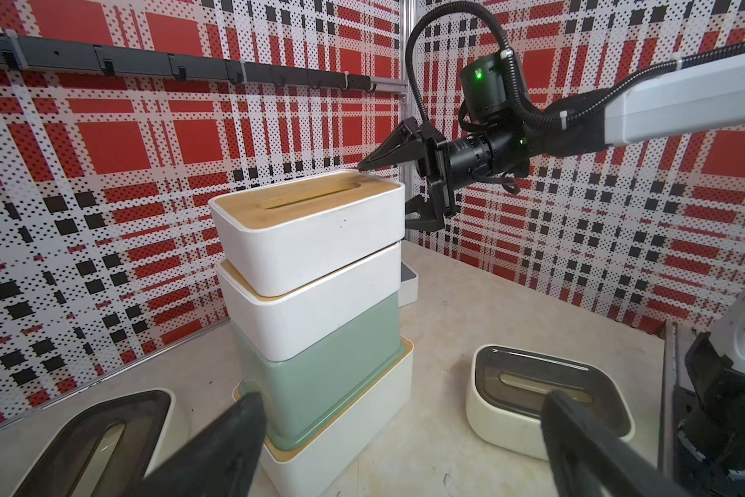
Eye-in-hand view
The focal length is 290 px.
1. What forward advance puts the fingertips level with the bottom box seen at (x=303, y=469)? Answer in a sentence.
Counting only the direction the gripper points, the bottom box seen at (x=303, y=469) is ahead of the jaw tips by 10.4 cm.
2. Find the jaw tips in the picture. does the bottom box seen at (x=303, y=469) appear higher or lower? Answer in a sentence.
The bottom box seen at (x=303, y=469) is lower in the picture.
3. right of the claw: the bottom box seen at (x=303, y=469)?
no
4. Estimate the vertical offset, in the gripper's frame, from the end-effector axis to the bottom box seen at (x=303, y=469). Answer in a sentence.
In the gripper frame, the vertical correction needed to align with the bottom box seen at (x=303, y=469) is 24.0 cm down.
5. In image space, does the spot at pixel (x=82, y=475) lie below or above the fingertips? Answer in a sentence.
The spot at pixel (x=82, y=475) appears below the fingertips in the picture.
